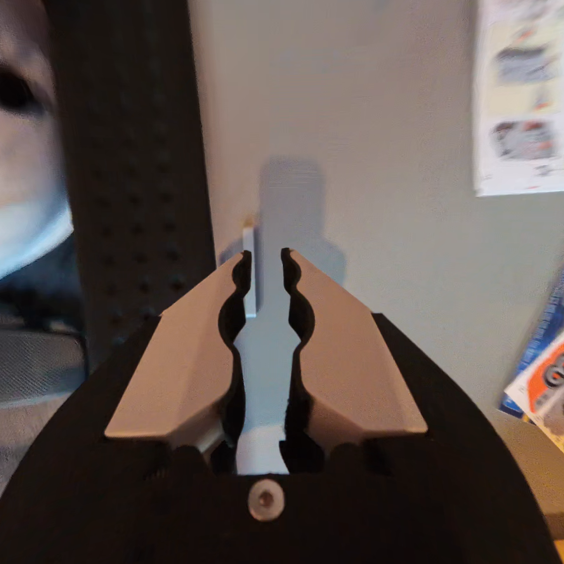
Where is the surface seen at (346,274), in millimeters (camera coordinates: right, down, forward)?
(51, -6, 251)

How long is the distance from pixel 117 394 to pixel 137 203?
0.598ft

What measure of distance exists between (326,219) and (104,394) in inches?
8.16

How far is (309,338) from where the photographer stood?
0.088m

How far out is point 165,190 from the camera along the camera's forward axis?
0.221m

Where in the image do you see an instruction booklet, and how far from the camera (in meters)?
(552, 70), 0.249 meters

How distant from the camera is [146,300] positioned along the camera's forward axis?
0.223 m

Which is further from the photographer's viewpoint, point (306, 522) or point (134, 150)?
point (134, 150)

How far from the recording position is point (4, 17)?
0.762 feet

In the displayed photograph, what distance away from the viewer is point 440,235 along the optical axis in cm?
25.3

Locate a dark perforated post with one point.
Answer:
(124, 111)

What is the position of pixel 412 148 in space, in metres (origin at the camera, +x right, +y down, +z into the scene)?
(0.102, -0.105, 0.249)

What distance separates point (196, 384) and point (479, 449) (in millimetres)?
60

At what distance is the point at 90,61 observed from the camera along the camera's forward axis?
0.213m

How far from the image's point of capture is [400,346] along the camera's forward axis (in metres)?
0.086

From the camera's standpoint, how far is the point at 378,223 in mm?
250

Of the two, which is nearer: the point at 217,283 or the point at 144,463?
the point at 144,463

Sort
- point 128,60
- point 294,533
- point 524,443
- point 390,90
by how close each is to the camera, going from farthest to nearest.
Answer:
1. point 524,443
2. point 390,90
3. point 128,60
4. point 294,533

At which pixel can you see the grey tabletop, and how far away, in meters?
(362, 111), 0.246 meters

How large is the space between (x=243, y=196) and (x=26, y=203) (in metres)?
0.205
